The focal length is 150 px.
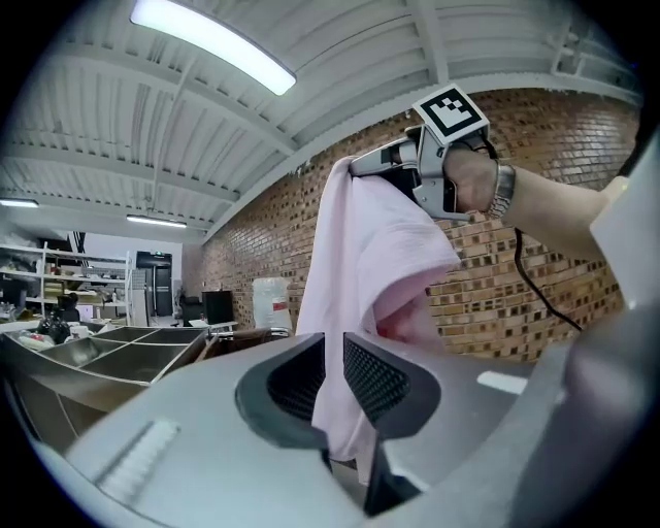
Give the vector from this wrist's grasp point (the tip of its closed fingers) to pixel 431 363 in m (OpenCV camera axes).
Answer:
(0.040, -0.002, -0.050)

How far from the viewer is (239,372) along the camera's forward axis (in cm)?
5.4

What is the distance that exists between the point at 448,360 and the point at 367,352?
0.044m

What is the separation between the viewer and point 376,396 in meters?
0.071

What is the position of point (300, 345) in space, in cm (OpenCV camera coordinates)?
(-1.9, 5.3, 8.5)

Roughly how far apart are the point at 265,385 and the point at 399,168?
206mm

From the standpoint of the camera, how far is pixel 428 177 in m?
0.134

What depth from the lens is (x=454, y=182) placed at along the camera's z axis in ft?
0.411

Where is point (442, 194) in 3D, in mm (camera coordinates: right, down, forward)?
(112, -65, 133)

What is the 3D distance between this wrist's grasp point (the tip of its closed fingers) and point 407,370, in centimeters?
5.9

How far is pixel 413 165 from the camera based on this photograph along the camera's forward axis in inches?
5.53

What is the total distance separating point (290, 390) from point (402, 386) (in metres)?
0.055

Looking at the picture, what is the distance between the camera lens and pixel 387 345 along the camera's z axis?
0.083 m

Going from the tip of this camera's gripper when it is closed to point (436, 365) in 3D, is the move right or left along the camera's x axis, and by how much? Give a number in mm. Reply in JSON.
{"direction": "right", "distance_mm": 42}

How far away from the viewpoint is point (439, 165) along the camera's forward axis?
0.401 ft

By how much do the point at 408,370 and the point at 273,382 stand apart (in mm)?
61

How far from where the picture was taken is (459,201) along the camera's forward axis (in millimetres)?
129

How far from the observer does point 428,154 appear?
0.407 ft

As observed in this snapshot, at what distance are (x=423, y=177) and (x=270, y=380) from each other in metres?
0.199

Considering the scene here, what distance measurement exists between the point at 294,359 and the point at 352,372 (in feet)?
0.161

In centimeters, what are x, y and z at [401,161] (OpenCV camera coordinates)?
(7.5, -10.6, 14.6)
